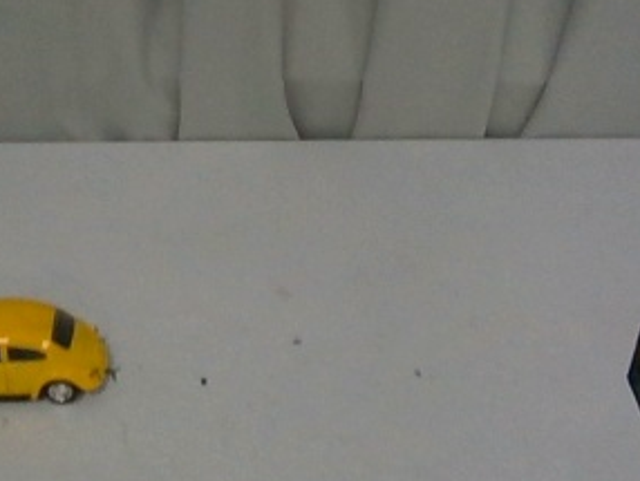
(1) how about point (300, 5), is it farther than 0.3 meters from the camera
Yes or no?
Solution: yes
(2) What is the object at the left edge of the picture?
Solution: It is a toy car, partly cut off by the edge of the picture.
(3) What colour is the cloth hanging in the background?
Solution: The cloth is grey.
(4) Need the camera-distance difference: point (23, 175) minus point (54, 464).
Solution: 0.20 meters
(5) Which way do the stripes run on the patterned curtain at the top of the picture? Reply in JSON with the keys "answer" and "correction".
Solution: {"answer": null, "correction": "The curtain has no striped pattern; it is plain fabric with folds."}
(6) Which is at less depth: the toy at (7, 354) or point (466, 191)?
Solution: the toy at (7, 354)
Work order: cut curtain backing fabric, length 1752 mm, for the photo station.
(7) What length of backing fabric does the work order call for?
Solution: 1752 mm
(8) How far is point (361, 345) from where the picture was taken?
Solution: 0.50 meters
